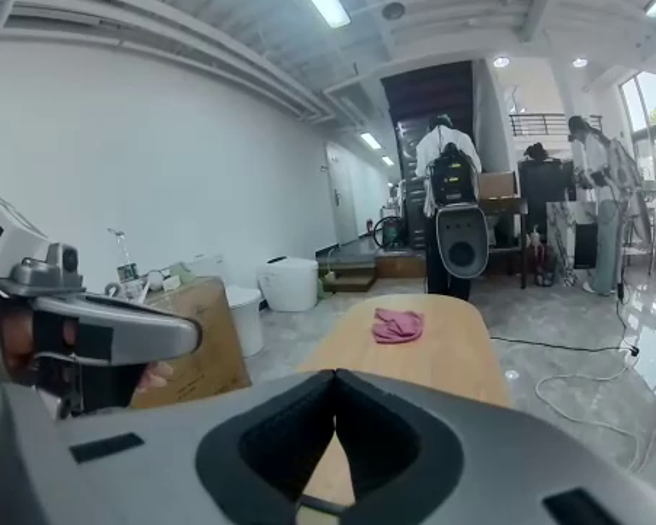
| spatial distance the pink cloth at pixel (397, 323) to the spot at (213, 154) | 2.04 meters |
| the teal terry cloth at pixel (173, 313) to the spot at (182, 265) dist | not in this picture |
